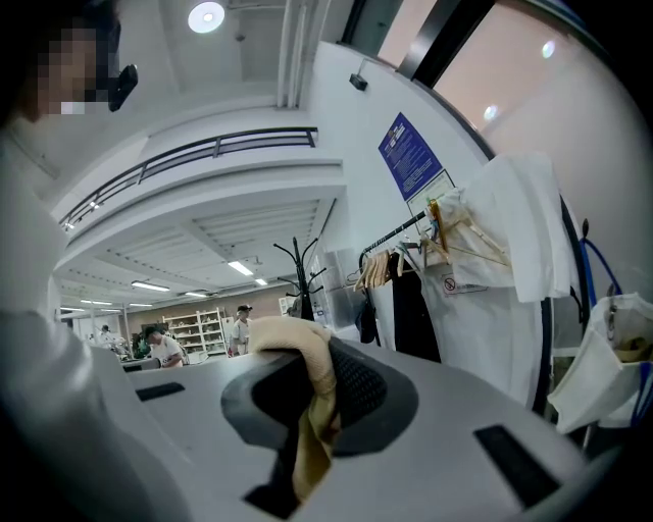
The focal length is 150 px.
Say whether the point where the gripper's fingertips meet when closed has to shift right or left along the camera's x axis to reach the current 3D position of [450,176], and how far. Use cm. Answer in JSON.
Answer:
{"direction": "right", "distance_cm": 54.2}

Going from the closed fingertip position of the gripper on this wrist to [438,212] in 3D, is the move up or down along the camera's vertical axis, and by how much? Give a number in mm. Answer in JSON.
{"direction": "up", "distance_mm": 184}

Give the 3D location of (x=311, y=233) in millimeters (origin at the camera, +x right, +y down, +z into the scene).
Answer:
(-296, -597, 3067)

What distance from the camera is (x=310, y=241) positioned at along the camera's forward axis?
3362 mm

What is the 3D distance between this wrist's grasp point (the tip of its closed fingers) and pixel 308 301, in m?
0.900

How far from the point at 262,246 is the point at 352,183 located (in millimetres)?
2449

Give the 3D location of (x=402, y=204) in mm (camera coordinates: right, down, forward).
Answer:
(456, -354, 835)

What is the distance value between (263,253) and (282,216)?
158.7 centimetres

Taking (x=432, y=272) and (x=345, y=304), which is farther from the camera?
(x=345, y=304)

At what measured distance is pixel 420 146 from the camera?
58.9 cm

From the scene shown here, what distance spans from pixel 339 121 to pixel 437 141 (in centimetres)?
127.9

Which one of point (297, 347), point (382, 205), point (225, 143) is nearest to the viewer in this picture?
point (297, 347)

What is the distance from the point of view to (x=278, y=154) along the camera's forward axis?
1302 mm

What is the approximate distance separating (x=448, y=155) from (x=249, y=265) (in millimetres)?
3547

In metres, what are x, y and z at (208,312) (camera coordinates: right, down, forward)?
(-4.753, 1.981, 5.196)

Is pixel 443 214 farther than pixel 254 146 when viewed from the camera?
No

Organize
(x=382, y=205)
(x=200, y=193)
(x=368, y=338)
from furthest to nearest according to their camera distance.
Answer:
(x=200, y=193), (x=382, y=205), (x=368, y=338)

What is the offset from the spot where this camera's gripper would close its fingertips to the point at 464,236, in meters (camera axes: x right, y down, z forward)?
(0.487, -0.149, 0.319)

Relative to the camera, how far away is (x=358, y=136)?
1.064 metres

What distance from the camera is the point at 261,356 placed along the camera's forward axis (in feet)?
0.258

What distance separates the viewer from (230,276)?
4.684 m

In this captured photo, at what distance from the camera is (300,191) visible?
4.750ft

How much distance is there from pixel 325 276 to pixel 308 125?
2.330 metres

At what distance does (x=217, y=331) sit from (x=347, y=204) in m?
6.672

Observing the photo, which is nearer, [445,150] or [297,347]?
[297,347]

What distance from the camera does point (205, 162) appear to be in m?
1.127

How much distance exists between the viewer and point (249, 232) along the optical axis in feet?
8.102
